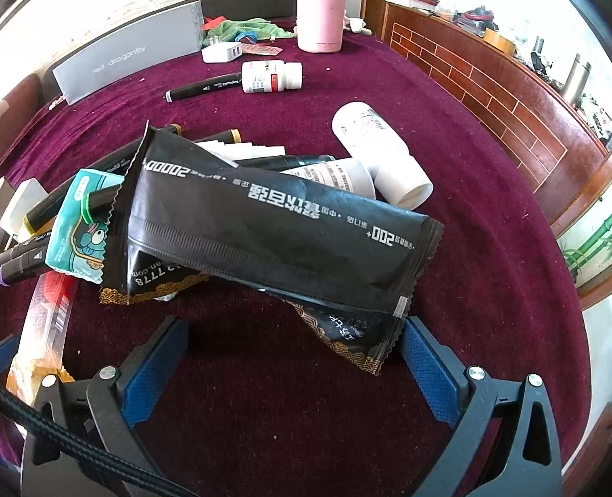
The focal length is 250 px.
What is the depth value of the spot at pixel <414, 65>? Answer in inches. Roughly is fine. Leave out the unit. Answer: 11
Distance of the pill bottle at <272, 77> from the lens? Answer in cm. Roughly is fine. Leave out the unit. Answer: 18
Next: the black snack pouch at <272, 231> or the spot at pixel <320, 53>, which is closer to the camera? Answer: black snack pouch at <272, 231>
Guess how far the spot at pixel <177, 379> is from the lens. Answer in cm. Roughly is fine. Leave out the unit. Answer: 9
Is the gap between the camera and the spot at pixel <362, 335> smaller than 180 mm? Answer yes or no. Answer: Yes
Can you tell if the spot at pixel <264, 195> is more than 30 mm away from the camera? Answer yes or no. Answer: Yes
